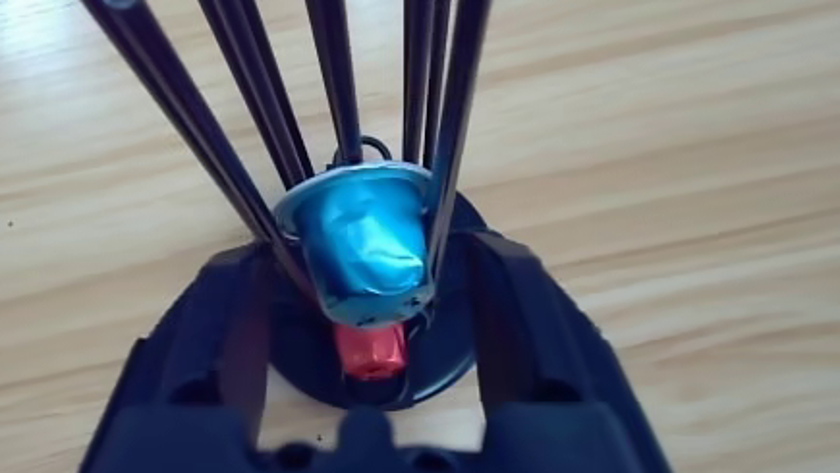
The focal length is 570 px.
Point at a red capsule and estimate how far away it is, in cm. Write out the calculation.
Position in the image: (367, 348)
Opposite edges: (336, 353), (406, 353)
Apparent size = 406 - 336 = 70 px
Actual size ~ 2.5 cm
Distance = focal length * actual size / apparent size = 570 * 2.5 / 70 = 20.4 cm
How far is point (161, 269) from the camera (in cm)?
26.1
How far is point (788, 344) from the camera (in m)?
0.24
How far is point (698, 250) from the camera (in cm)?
25.0
